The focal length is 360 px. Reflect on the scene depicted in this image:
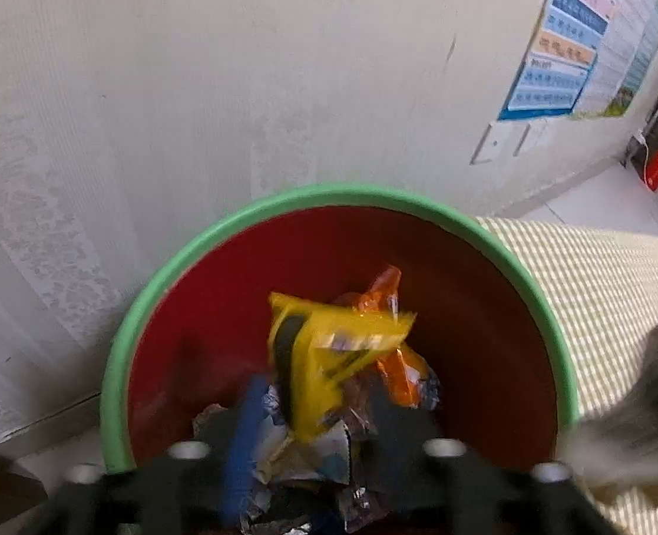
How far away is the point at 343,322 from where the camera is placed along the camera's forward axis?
0.11 m

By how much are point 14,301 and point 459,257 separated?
1.382 feet

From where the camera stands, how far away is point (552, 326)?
0.594 ft

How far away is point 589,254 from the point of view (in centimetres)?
28.2

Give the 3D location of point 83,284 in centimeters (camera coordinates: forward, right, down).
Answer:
(32.8, -26.5, 1.5)

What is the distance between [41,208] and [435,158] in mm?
531

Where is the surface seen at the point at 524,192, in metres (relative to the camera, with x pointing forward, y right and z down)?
(0.948, 0.577, -0.229)

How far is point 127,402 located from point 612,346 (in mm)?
330

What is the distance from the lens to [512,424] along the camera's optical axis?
191 millimetres

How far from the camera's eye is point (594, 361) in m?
0.21

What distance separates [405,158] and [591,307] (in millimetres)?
341

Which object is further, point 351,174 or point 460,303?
point 351,174

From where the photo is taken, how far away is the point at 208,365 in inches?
9.52

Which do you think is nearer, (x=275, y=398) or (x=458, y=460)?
(x=458, y=460)

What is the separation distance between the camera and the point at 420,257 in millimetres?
246

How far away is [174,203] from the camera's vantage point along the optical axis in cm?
33.6

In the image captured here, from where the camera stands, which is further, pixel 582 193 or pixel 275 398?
pixel 582 193

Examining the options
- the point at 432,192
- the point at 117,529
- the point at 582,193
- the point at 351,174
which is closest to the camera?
the point at 117,529

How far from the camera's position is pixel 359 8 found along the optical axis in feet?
0.91

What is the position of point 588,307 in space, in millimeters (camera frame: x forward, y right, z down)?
(242, 214, 29)

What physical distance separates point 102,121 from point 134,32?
0.07 meters

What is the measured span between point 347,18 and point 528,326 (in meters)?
0.30

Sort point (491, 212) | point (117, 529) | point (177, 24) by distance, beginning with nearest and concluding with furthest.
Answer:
1. point (117, 529)
2. point (177, 24)
3. point (491, 212)
